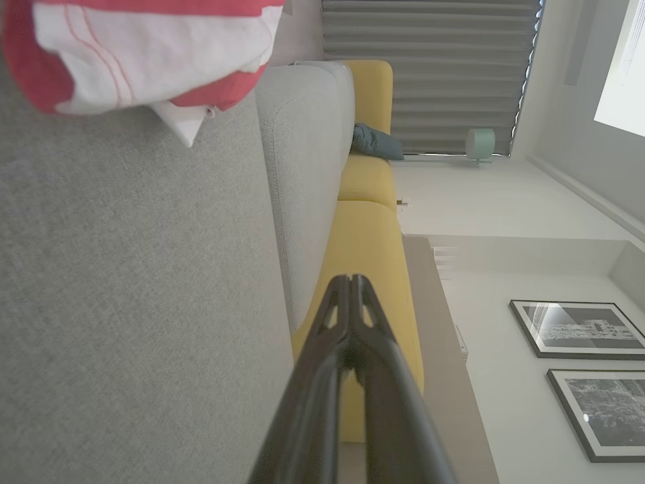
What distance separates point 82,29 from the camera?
0.326 feet

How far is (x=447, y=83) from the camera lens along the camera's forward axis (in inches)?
133.85

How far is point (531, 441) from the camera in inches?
45.65

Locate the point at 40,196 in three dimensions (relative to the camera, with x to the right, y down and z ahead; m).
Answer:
(-0.109, -0.018, 0.133)

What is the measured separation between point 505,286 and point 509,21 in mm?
2720

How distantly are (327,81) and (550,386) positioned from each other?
1.613m

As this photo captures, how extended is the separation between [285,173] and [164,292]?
460 mm

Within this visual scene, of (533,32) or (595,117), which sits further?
(533,32)

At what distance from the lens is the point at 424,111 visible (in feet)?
11.716

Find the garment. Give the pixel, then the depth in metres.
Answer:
(140, 51), 0.112 metres

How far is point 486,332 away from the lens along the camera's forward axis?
1677 millimetres

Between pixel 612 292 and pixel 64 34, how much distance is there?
104.84 inches

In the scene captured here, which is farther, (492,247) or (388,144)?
(388,144)

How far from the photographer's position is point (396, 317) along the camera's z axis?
97.0 centimetres

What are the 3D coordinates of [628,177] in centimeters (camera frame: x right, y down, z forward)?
(226.1, -48.3, 222.4)

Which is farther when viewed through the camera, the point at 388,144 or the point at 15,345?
the point at 388,144

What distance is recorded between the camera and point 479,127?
11.713 feet

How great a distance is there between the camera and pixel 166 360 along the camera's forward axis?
20.5 cm
